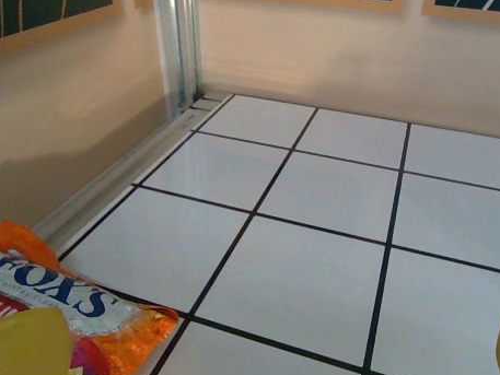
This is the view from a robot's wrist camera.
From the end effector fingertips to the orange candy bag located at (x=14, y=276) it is 7.2 inches.
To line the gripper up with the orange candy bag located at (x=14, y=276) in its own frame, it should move 5.3 inches left and 2.7 inches down.
